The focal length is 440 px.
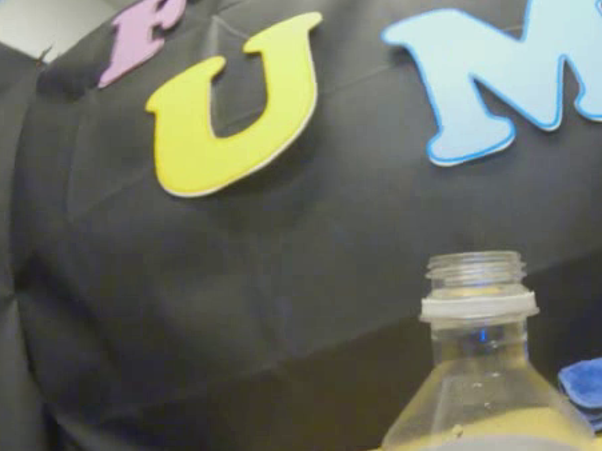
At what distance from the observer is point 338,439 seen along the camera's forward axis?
0.57 m

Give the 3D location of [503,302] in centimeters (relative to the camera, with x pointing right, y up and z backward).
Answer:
(5.1, -2.2, -9.6)

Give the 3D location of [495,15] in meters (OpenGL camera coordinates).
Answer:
(0.267, 0.421, -0.594)

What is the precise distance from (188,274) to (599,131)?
0.68 m

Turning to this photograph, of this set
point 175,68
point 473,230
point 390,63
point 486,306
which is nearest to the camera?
point 486,306

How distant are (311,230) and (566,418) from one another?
543 mm

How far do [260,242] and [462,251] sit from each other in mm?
298

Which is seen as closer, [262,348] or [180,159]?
[262,348]

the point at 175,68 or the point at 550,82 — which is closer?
the point at 550,82

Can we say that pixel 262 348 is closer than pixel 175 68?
Yes

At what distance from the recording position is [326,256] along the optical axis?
0.60 meters

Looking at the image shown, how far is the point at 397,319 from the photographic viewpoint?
0.55 metres

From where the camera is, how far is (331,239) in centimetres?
60.5

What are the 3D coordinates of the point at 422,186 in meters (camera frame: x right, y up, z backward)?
(0.162, 0.063, -0.569)

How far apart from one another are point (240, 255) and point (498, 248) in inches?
14.96

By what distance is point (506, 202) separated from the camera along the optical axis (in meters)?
0.52

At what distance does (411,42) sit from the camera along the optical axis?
0.62 meters

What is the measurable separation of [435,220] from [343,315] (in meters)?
0.19

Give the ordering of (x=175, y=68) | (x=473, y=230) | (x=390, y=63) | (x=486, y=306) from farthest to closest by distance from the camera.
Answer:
(x=175, y=68), (x=390, y=63), (x=473, y=230), (x=486, y=306)

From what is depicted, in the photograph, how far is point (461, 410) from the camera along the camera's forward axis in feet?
0.30

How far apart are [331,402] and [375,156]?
40.7 cm

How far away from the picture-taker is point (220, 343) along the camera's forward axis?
65.0 centimetres

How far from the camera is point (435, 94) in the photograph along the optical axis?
23.06 inches
